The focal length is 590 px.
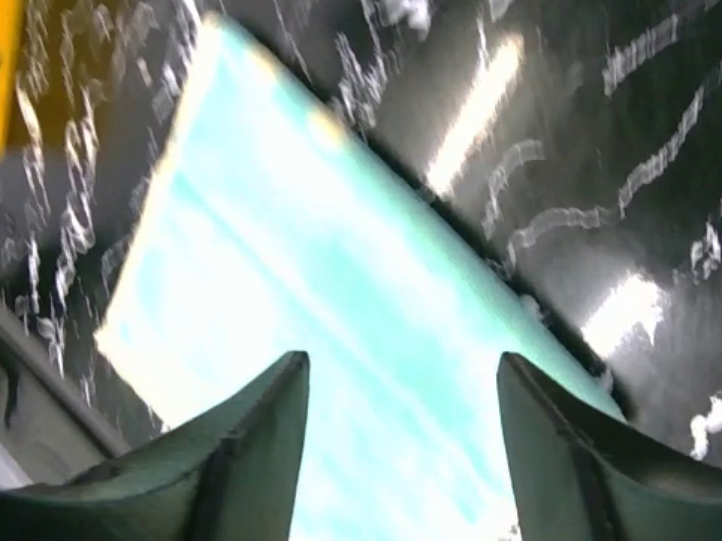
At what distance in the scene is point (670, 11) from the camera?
17.6cm

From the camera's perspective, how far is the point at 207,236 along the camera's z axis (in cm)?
31.6

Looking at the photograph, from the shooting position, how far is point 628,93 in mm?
189

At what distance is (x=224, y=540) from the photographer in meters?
0.082

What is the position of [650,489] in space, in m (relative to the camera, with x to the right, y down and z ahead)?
(0.030, 0.023, 0.058)

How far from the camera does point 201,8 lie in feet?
0.939

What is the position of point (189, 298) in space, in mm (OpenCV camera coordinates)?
(-96, 16, 339)

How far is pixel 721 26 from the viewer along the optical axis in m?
0.169

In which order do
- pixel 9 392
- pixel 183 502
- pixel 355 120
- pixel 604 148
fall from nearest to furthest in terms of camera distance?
pixel 183 502, pixel 604 148, pixel 355 120, pixel 9 392

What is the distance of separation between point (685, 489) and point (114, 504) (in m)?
0.057

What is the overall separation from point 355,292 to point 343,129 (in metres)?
0.071

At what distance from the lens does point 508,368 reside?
131 mm

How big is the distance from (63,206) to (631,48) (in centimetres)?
35.7

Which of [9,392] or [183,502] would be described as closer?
[183,502]

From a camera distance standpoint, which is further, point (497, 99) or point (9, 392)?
point (9, 392)

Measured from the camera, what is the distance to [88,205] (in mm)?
383

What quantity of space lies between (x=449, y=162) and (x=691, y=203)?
9.0cm

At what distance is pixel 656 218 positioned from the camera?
0.193 m

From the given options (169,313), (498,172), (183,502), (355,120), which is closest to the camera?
(183,502)

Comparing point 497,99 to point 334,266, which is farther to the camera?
point 334,266

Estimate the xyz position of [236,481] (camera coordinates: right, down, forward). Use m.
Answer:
(-0.018, 0.031, 0.088)

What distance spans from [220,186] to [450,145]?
0.411 ft

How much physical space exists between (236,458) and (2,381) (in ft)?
1.702
